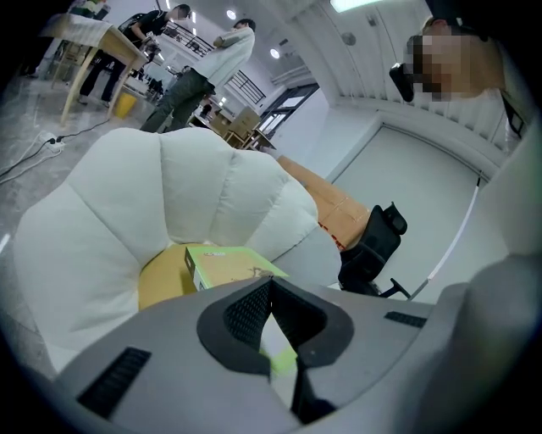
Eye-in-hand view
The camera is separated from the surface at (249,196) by 369 mm.
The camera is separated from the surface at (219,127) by 2361 mm.
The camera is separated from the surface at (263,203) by 392 mm.
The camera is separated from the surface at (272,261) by 417 mm.
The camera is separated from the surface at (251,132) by 2182 mm.
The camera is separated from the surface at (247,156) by 373 mm.
